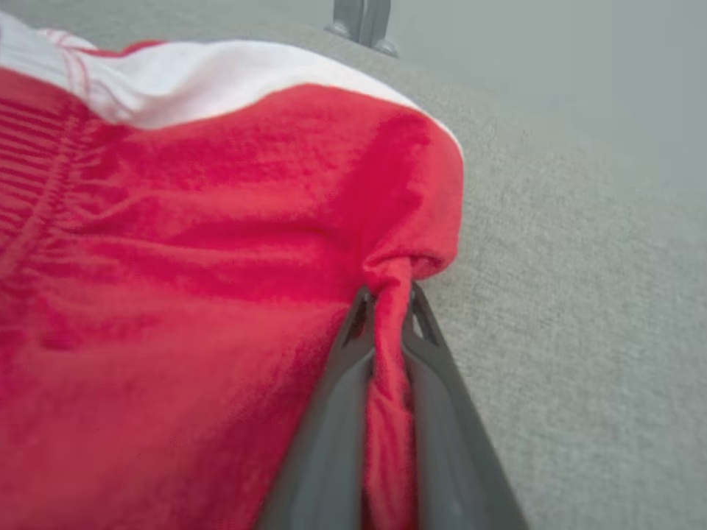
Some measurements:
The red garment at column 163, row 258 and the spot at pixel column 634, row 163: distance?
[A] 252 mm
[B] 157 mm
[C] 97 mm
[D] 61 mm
[A]
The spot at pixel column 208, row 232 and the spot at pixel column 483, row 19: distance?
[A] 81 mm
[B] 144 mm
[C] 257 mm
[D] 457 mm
[D]
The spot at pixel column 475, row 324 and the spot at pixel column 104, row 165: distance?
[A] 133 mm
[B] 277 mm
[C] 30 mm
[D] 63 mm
[A]
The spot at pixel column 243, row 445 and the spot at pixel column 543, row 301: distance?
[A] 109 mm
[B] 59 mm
[A]
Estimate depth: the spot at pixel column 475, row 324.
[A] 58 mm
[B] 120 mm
[B]
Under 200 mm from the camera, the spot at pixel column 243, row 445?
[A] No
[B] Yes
[B]
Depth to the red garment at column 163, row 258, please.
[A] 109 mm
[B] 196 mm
[A]
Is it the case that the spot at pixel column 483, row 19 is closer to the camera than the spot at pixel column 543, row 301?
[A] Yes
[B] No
[B]
